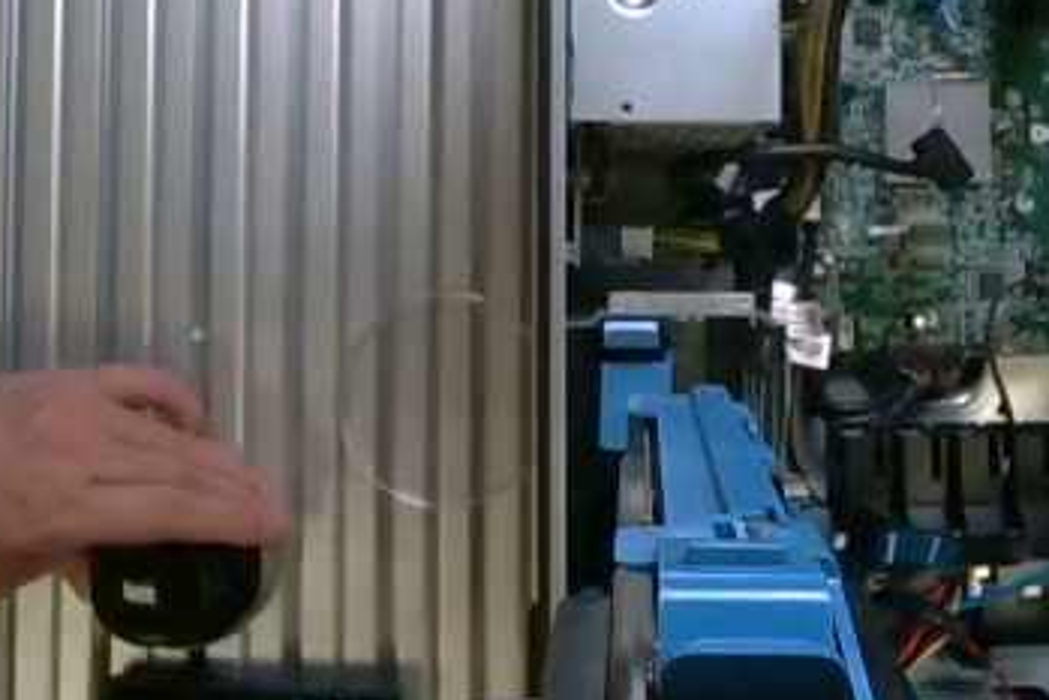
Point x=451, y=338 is 0.0 inches above the work surface.
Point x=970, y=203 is 0.8 inches above the work surface.
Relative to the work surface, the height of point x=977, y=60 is 0.8 inches.
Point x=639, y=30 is 6.7 inches above the work surface.
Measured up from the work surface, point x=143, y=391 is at 2.0 inches.
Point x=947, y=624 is 4.6 inches above the work surface.
